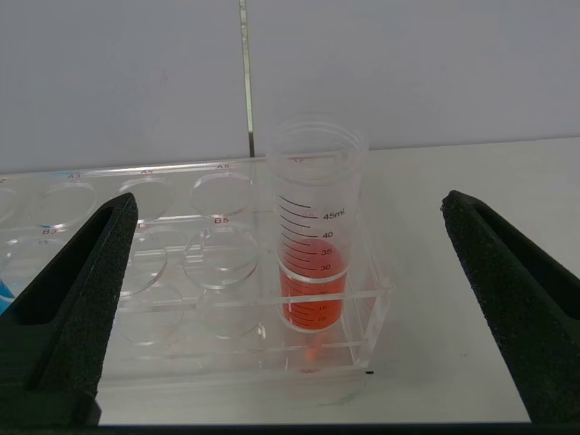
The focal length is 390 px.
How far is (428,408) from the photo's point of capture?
0.632ft

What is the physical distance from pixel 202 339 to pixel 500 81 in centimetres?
27.5

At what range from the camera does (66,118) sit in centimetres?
27.1

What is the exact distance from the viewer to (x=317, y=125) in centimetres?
30.0

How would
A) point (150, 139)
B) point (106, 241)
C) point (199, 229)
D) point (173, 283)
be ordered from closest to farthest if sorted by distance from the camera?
1. point (106, 241)
2. point (173, 283)
3. point (199, 229)
4. point (150, 139)

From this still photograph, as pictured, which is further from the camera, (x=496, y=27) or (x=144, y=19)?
(x=496, y=27)

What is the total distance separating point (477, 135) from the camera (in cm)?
32.9

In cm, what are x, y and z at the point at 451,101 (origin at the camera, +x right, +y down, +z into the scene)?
(12.2, -8.8, 30.3)

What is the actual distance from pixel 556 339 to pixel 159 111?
0.267 meters

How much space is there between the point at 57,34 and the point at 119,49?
38 mm

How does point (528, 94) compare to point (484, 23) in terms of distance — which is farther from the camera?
point (528, 94)

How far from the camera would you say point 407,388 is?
19.9 centimetres

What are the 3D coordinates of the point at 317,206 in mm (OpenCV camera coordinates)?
(8, -3, 118)

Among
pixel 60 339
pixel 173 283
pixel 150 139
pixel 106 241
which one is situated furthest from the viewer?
pixel 150 139

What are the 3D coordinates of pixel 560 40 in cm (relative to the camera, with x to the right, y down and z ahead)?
(18.5, -12.2, 27.9)

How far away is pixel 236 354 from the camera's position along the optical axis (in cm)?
20.8

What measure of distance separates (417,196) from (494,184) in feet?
0.204

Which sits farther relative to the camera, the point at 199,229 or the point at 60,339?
the point at 199,229

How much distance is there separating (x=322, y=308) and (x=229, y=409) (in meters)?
0.074

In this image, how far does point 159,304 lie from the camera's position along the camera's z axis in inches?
8.41

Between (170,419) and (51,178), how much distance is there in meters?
0.215

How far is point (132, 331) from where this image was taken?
206mm

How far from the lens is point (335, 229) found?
128 millimetres
